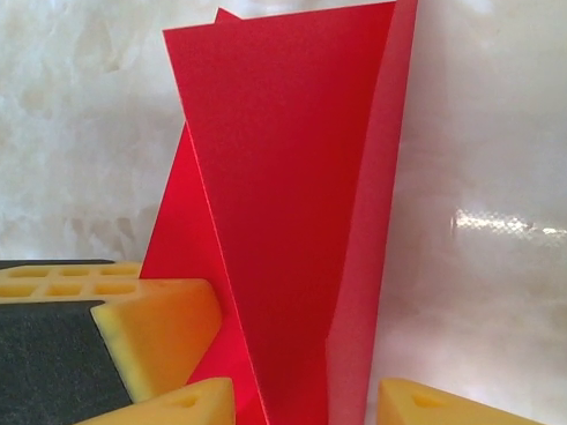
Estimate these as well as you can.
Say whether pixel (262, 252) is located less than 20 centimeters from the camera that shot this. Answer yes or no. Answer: yes
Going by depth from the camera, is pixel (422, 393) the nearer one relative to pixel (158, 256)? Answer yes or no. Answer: yes
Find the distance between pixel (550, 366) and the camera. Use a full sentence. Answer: Pixel (550, 366) has a depth from the camera of 10.7 centimeters.
